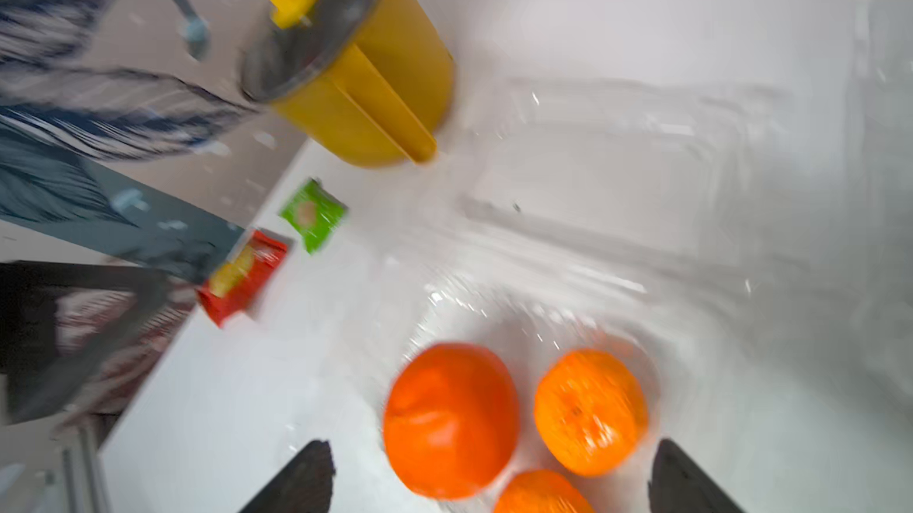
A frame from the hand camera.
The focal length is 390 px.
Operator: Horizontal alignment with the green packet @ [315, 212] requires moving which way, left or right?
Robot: Left, no doubt.
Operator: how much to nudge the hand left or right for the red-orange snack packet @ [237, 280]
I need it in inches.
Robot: 10.3 in to the left or so.
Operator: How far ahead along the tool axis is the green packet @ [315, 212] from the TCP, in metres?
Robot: 0.314 m more.
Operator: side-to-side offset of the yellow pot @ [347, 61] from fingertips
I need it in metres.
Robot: Looks like 0.105 m to the left.
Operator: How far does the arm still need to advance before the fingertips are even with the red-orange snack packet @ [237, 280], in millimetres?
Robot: It's 277 mm.
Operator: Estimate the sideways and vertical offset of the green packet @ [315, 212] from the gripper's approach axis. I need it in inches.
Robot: You'd move 7.3 in to the left and 3.0 in down.
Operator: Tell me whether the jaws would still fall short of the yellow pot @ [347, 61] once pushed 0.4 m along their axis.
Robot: No
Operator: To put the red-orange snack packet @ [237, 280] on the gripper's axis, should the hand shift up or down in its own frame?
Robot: Move the gripper down.
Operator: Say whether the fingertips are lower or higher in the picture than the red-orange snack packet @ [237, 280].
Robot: The fingertips are lower in the picture.
